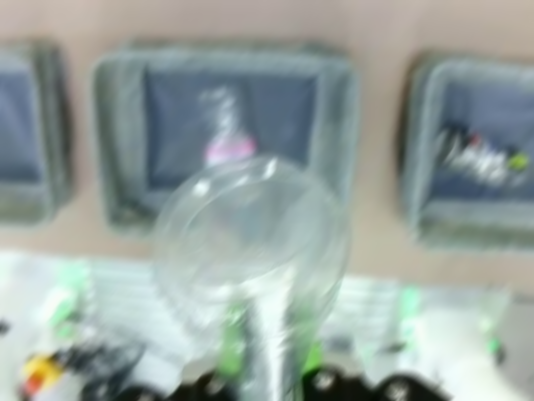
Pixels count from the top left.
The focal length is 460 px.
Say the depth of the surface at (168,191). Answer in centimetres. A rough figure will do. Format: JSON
{"answer_cm": 59}
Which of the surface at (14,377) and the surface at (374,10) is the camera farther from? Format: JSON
{"answer": "surface at (14,377)"}
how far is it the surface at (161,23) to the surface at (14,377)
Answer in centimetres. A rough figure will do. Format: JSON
{"answer_cm": 58}
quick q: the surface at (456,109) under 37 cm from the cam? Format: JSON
{"answer": false}
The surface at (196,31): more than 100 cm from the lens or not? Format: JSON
{"answer": false}
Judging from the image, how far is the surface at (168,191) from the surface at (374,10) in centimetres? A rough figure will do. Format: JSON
{"answer_cm": 34}
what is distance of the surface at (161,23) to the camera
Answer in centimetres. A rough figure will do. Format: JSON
{"answer_cm": 51}
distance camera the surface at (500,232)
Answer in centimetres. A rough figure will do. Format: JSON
{"answer_cm": 56}
